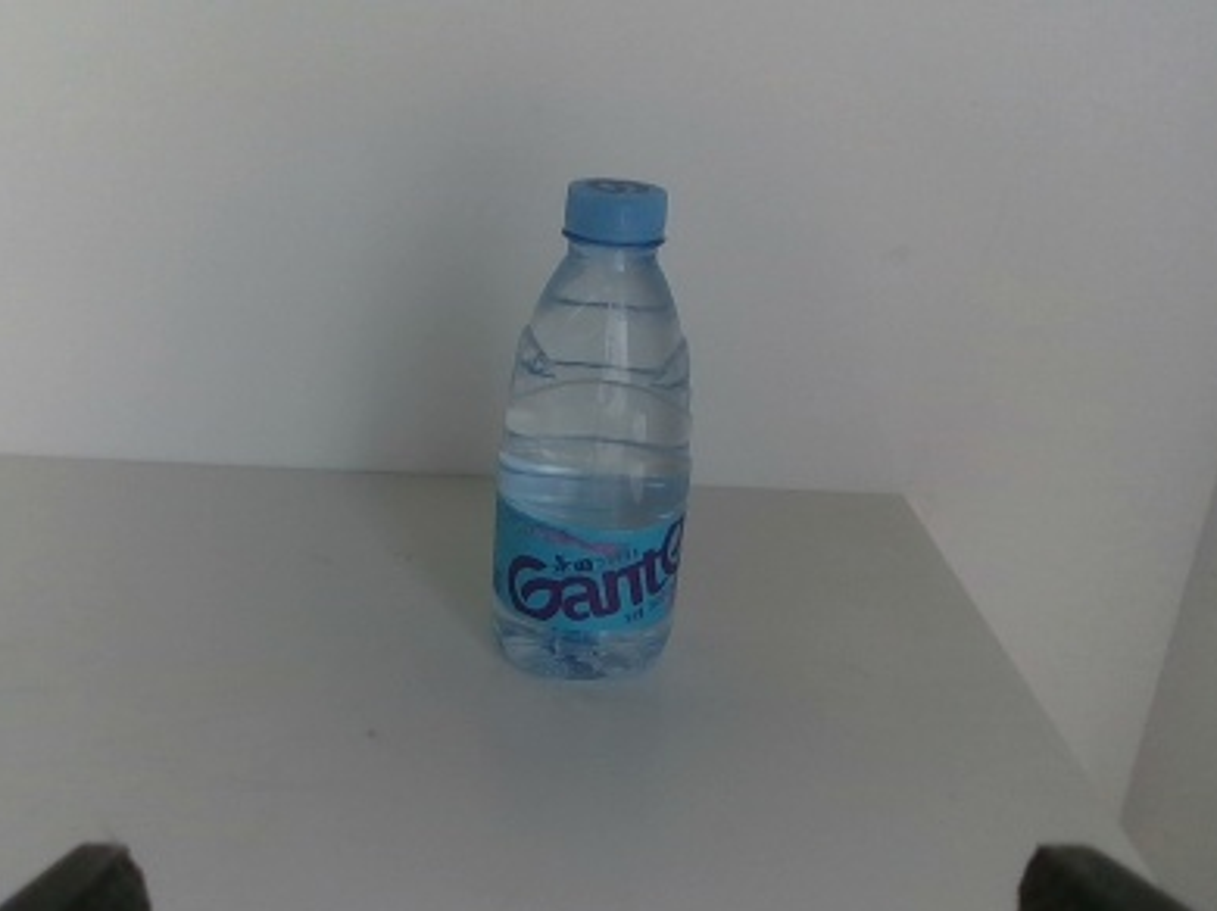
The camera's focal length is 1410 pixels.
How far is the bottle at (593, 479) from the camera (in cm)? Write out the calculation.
Physical size ≈ 16.9 cm
Opposite edges: (581, 678), (612, 183)
Size in the image = √((612 − 581)² + (678 − 183)²) = 496 px
Depth = focal length × physical size ÷ size in the image = 1410 × 16.9 ÷ 496 = 48.0 cm
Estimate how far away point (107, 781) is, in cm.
43.3
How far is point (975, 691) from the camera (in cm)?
53.0
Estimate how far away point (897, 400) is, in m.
0.665
